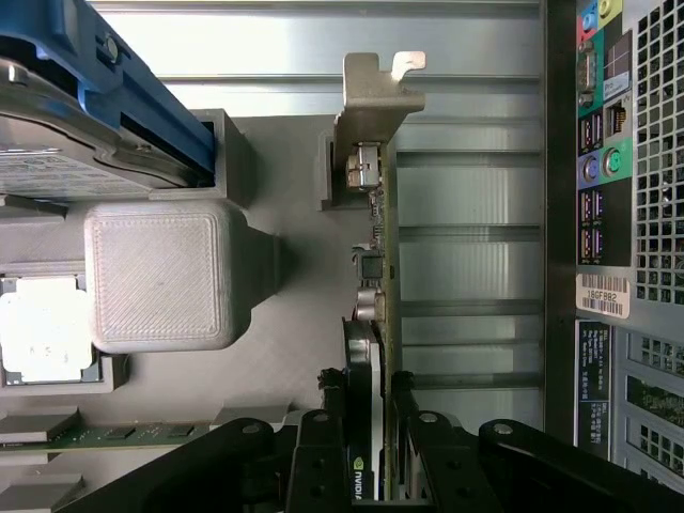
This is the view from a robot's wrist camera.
Where along the depth axis is the spot at pixel (x=146, y=139), counting from the camera?
[a] 12.0 centimetres [b] 7.3 centimetres
[a] 12.0 centimetres
Quick one: depth of the gpu at (x=376, y=267)?
[a] 7.1 centimetres [b] 14.9 centimetres [c] 3.4 centimetres [d] 30.9 centimetres
[b] 14.9 centimetres
Which one is deeper in the image, the spot at pixel (x=259, y=469) or the spot at pixel (x=253, y=320)?
[a] the spot at pixel (x=253, y=320) [b] the spot at pixel (x=259, y=469)
[a] the spot at pixel (x=253, y=320)
Along the viewing direction, how far away is the spot at pixel (x=252, y=217)?
[a] 90.3 centimetres [b] 44.3 centimetres [c] 10.7 centimetres [d] 21.8 centimetres
[d] 21.8 centimetres
Distance of the spot at pixel (x=212, y=175) from the lens?
[a] 34.2 centimetres [b] 17.8 centimetres
[b] 17.8 centimetres
Kindly provide the distance between the gpu at (x=376, y=267) and the spot at pixel (x=252, y=217).
[a] 13.9 centimetres [b] 9.4 centimetres [c] 6.3 centimetres
[b] 9.4 centimetres
How much distance separates the camera from the spot at pixel (x=53, y=362)?
[a] 20.0 centimetres [b] 76.0 centimetres [c] 31.2 centimetres [d] 48.7 centimetres
[a] 20.0 centimetres
